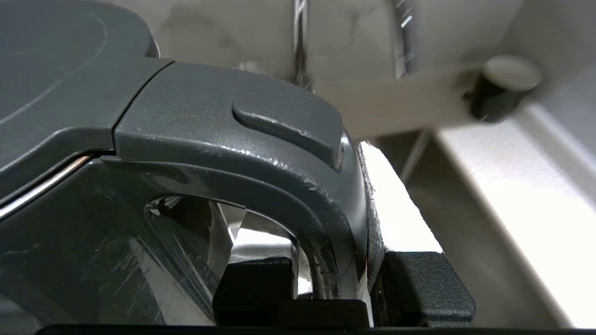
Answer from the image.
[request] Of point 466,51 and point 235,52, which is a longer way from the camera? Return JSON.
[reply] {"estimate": "point 466,51"}
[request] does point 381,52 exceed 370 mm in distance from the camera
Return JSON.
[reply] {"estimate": true}
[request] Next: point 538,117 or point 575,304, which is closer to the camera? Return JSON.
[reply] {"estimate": "point 575,304"}
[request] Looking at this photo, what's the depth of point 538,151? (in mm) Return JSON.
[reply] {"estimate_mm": 538}
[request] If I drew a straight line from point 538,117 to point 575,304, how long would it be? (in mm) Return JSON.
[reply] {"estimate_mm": 316}
